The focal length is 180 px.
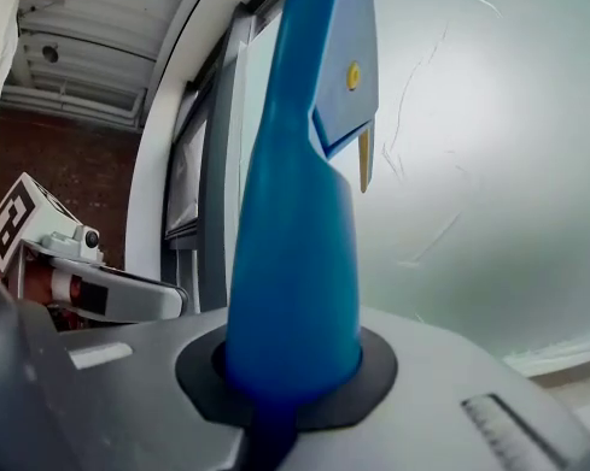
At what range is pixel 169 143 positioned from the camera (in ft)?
3.727

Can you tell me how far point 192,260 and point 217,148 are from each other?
3.071 ft

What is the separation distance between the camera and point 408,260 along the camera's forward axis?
256 millimetres

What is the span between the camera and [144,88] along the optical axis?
4.234 feet

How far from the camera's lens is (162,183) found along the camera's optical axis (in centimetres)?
112.2

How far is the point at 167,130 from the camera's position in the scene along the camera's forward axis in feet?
3.640

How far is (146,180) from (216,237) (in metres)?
1.038

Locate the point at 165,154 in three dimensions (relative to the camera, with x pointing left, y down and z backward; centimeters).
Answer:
(99.3, -58.1, -112.4)

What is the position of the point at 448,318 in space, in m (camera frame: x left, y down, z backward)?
(-0.221, 0.131, -0.215)

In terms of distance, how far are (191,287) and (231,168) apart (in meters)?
0.997

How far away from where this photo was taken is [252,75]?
1.904ft

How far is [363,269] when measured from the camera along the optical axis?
0.309m

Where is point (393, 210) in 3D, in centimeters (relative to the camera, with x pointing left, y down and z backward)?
(-15.8, -3.7, -26.7)

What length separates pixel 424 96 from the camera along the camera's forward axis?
0.675 feet

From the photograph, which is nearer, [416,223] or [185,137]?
[416,223]

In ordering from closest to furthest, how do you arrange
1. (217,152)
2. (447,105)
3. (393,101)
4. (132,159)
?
(447,105)
(393,101)
(217,152)
(132,159)

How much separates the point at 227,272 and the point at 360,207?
0.422 m

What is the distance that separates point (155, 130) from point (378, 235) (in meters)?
1.633

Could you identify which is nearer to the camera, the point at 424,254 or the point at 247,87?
the point at 424,254

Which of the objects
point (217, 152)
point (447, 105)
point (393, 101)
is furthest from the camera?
point (217, 152)

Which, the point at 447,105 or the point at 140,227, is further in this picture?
the point at 140,227

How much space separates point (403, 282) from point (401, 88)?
33.3cm

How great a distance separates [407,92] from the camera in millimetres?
223
